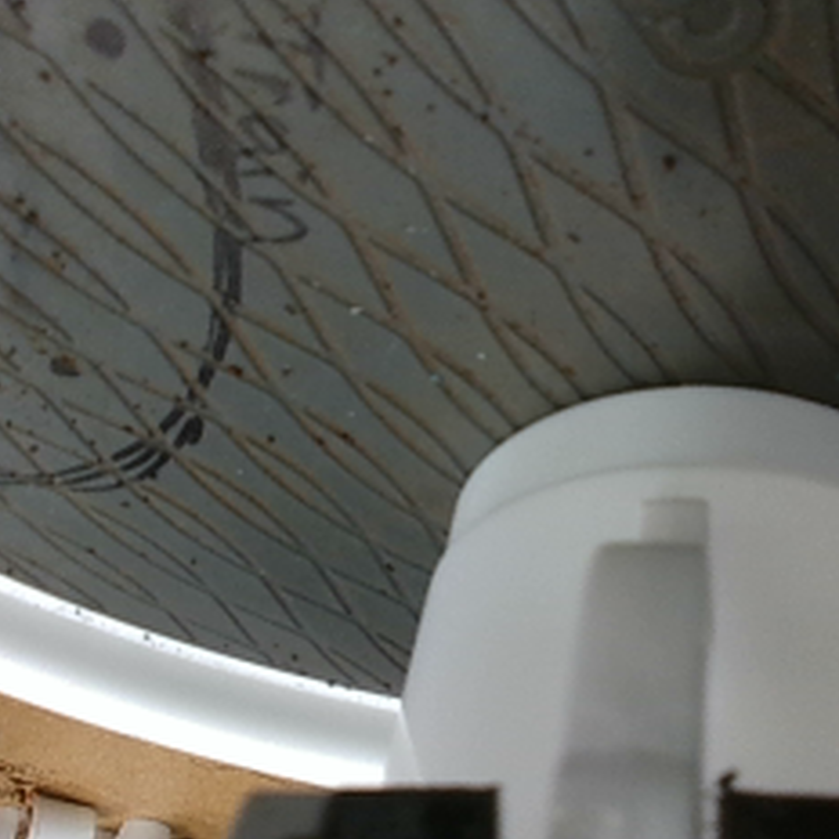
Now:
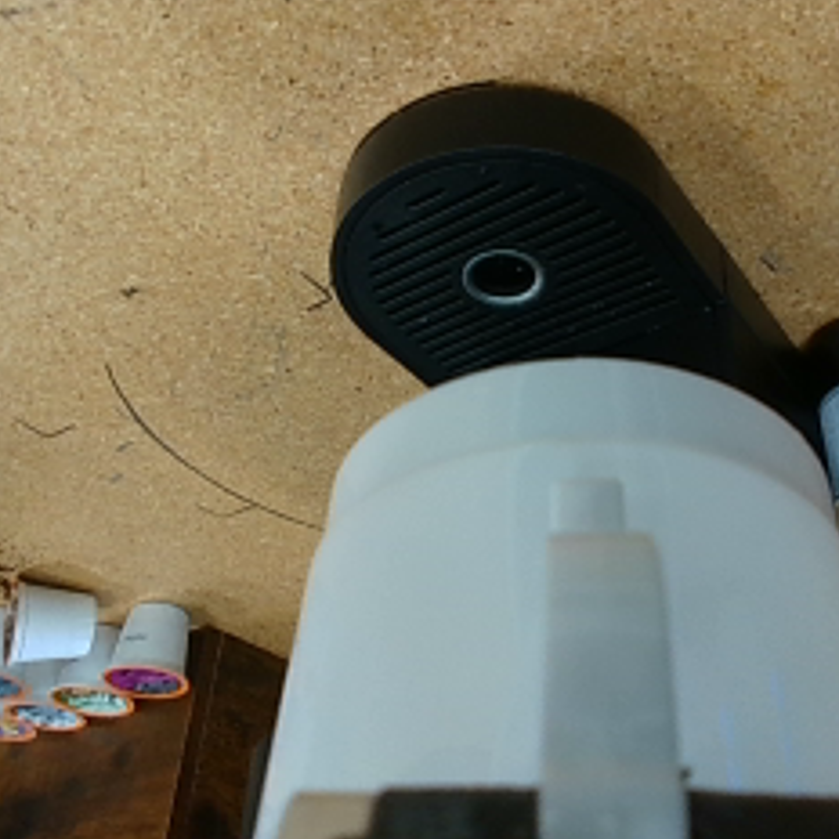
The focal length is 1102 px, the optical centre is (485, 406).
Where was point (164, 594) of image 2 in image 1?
[153, 814]
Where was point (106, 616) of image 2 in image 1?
[104, 822]
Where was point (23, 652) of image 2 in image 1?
out of view
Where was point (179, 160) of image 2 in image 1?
hidden
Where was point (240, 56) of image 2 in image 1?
hidden
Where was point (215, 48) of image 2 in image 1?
hidden
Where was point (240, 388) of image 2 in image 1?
hidden
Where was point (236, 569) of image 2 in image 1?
[218, 804]
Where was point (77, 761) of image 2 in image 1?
out of view
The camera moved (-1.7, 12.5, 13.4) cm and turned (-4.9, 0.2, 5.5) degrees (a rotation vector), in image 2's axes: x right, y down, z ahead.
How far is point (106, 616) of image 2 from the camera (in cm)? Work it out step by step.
Same point in image 1: (104, 822)
Lens distortion: small
Corrected for the turn = (104, 822) rotated by (4.9, -0.2, -5.5) degrees = (147, 751)
Parallax in y = 751 - 616 = 135 px
Pixels from centre = 751 - 406 = 345 px
Depth = (focal length × move down - pixels from centre × move ahead) / parallax = (1102 × 12.5 - 345 × 13.4) / 135 = (13775 - 4623) / 135 = 9152 / 135 = 67.8 cm
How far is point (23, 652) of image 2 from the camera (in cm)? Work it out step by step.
Same point in image 1: out of view, so can't triangulate
Depth by eye ≈ 62.6 cm
